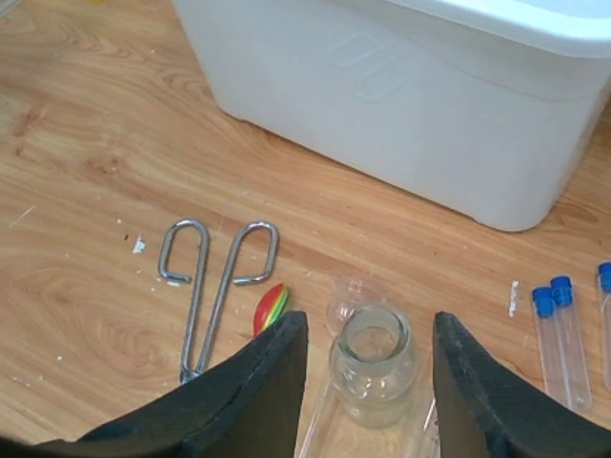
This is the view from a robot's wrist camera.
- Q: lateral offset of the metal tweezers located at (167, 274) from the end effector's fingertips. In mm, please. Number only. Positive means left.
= +142
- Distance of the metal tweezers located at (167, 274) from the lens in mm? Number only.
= 374
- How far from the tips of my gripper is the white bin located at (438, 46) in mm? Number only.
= 178
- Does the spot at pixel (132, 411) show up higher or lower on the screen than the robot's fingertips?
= lower
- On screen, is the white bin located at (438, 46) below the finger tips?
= no
